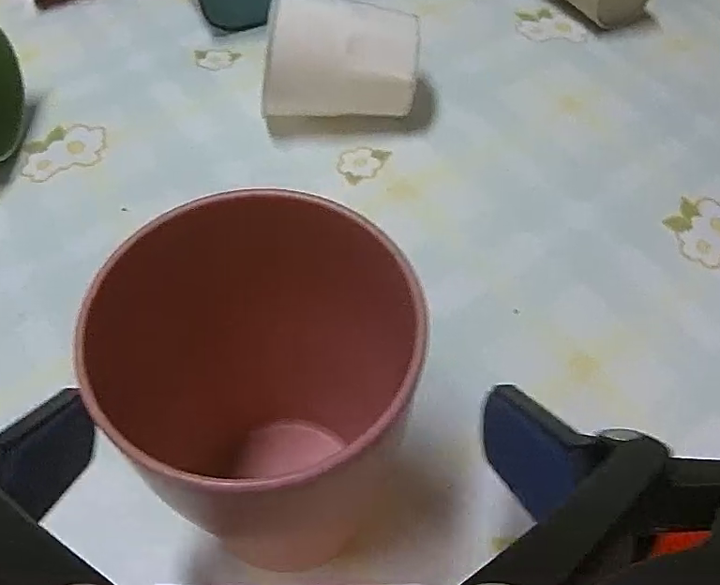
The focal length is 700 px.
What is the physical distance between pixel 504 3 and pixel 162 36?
19.6cm

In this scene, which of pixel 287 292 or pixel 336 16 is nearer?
pixel 287 292

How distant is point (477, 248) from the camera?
0.27 metres

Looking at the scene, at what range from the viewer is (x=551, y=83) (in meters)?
0.33

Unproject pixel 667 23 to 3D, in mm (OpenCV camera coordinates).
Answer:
(187, -155, 369)

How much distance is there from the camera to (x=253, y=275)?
0.15 metres

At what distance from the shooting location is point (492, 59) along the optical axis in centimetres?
34.2

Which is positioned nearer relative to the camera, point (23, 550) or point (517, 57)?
point (23, 550)

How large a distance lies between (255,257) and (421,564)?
0.11 meters

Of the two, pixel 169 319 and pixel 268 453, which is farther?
pixel 268 453

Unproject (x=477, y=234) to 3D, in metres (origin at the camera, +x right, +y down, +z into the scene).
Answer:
(0.046, -0.022, 0.274)

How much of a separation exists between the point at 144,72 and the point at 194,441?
0.791 feet

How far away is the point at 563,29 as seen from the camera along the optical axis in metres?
0.36

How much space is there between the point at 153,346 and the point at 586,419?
0.15 metres

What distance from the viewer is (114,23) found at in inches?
14.45

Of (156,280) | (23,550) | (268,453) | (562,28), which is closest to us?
(23,550)

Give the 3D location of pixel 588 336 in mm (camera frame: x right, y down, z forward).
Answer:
(83, 17, 246)

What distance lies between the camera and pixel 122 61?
344 mm

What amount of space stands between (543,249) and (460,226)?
0.112ft

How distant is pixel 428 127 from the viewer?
31.0 centimetres

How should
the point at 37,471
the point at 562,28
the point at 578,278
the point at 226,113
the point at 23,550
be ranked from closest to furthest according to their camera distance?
the point at 23,550 → the point at 37,471 → the point at 578,278 → the point at 226,113 → the point at 562,28

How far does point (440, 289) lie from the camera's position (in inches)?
10.19

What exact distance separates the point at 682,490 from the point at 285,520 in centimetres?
6.6
